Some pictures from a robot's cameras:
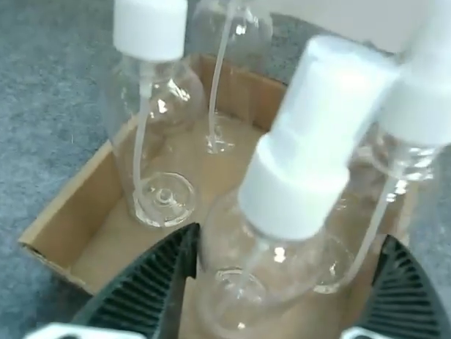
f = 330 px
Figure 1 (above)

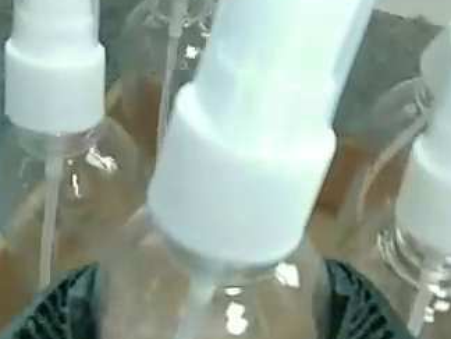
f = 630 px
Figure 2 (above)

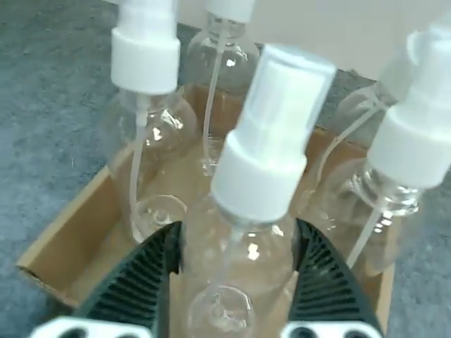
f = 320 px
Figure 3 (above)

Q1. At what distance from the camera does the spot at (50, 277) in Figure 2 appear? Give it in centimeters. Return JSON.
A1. {"answer_cm": 18}

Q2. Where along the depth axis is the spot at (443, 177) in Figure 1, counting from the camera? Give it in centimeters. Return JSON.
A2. {"answer_cm": 23}

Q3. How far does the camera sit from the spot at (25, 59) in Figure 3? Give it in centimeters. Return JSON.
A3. {"answer_cm": 28}

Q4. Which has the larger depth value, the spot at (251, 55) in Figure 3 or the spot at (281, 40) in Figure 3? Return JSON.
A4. {"answer": "spot at (281, 40) in Figure 3"}

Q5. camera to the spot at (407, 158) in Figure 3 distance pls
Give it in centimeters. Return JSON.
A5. {"answer_cm": 9}

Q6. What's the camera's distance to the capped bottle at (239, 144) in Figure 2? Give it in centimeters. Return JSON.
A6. {"answer_cm": 9}

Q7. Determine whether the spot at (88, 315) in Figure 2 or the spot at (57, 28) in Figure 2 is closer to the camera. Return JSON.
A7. {"answer": "spot at (88, 315) in Figure 2"}

